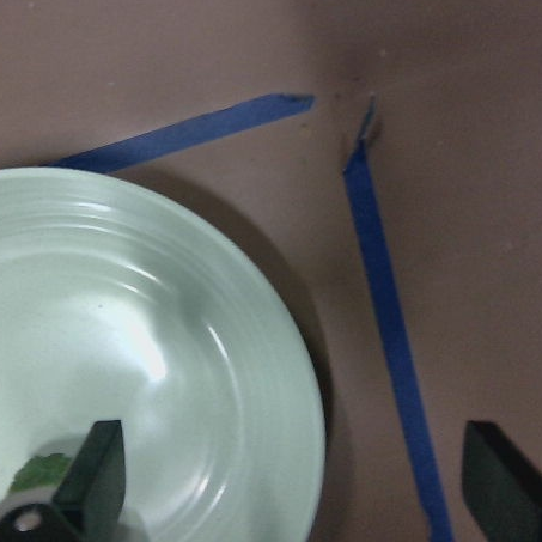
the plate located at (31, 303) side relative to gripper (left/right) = left
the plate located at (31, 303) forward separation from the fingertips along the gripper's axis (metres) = 0.06
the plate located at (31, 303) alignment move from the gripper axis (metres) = 0.09 to the left and 0.03 up
